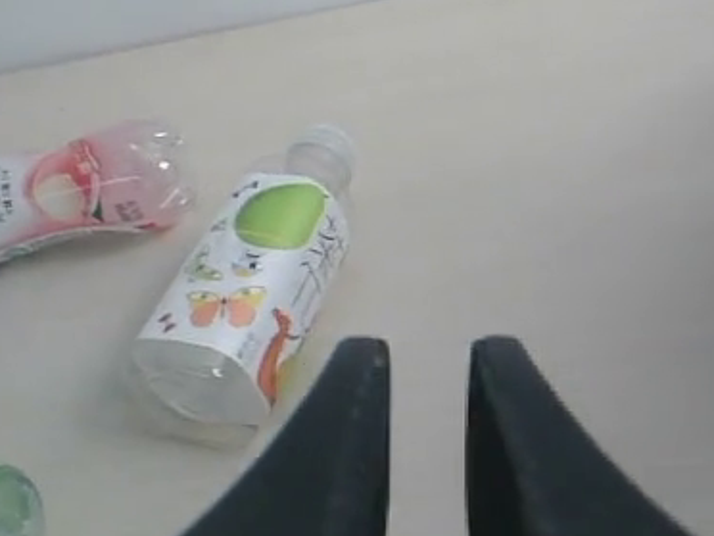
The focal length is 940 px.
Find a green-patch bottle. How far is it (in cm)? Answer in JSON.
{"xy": [244, 285], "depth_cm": 44.4}
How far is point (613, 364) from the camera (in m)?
0.443
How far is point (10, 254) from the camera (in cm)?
57.0
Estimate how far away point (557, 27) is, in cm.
65.8
